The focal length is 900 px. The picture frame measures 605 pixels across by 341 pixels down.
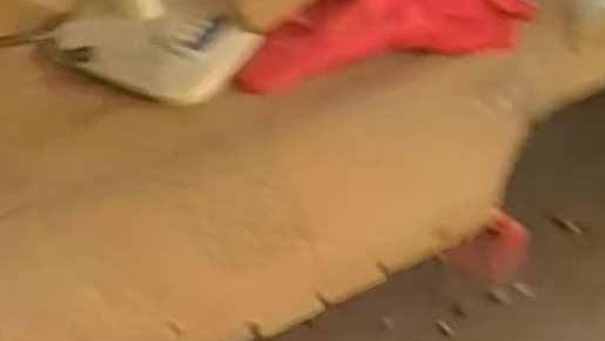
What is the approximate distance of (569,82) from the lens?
4.327ft

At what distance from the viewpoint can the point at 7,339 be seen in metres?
1.09

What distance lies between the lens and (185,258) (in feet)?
3.79

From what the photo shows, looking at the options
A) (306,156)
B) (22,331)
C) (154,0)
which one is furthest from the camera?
(154,0)

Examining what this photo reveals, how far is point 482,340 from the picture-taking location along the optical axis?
48.22 inches

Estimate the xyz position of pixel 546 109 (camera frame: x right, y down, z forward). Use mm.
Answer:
(358, -89, 1306)

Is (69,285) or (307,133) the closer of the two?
(69,285)

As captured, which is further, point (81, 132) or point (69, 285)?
point (81, 132)

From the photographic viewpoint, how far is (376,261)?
4.068 ft

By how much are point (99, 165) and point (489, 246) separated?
0.57 m

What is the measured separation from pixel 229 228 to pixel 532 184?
515 mm

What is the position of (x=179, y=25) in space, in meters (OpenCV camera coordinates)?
(-0.187, -0.220, 1.361)

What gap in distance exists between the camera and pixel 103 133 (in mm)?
1251

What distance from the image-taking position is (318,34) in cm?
130.9

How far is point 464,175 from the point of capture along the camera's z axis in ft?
4.13

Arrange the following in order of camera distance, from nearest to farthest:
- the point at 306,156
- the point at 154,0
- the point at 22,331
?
1. the point at 22,331
2. the point at 306,156
3. the point at 154,0

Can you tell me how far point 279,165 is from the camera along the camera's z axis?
47.68 inches

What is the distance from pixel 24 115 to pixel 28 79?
7.0 centimetres

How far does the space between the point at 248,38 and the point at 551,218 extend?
1.792 ft

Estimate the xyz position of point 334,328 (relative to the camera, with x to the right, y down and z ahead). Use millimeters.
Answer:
(43, 214, 1231)

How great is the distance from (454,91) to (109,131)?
0.49 metres

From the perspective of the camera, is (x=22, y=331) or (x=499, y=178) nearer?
(x=22, y=331)

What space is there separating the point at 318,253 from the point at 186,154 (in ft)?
0.73
